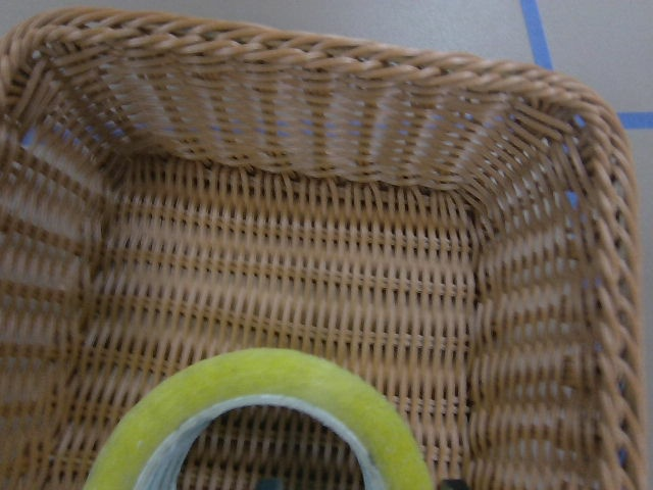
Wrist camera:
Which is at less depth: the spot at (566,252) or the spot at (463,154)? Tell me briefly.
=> Should be the spot at (566,252).
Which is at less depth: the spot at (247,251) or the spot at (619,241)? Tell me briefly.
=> Should be the spot at (619,241).
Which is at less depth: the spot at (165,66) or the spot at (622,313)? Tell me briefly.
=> Should be the spot at (622,313).
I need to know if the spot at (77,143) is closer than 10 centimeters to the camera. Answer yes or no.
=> No.
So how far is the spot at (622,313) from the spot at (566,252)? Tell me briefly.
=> Just about 3.0 centimeters.
